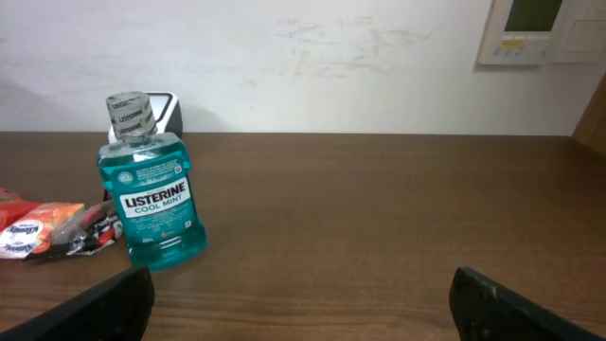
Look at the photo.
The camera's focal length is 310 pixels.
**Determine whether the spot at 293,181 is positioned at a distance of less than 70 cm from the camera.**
Yes.

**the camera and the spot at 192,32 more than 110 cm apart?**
No.

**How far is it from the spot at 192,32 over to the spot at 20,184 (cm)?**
36.1 cm.

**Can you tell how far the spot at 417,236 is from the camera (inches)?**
14.3 in.

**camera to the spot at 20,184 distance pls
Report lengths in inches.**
17.9 in.

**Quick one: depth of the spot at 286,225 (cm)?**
37.7 cm.

